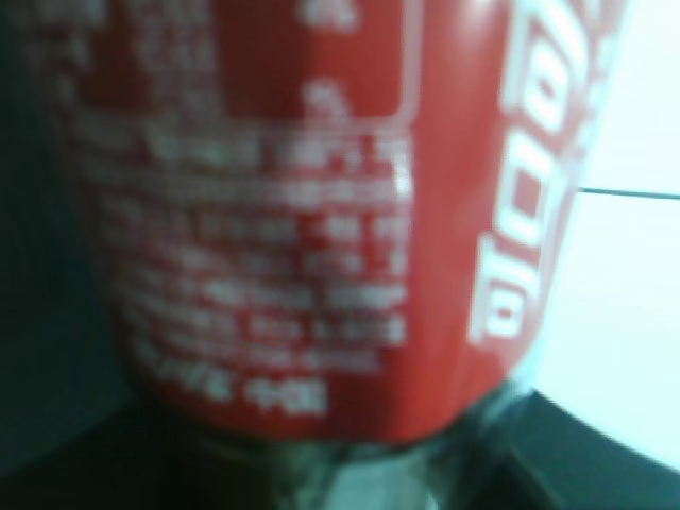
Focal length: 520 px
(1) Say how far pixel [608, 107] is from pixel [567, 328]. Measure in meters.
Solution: About 0.175 meters apart.
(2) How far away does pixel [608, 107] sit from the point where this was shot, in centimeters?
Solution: Maybe 39.6 centimeters.
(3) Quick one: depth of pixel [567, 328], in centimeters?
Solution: Its depth is about 42.5 centimeters.
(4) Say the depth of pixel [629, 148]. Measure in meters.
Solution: Pixel [629, 148] sits about 0.395 meters away.
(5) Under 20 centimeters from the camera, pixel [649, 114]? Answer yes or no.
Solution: no
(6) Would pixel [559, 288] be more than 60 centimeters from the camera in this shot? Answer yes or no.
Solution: no
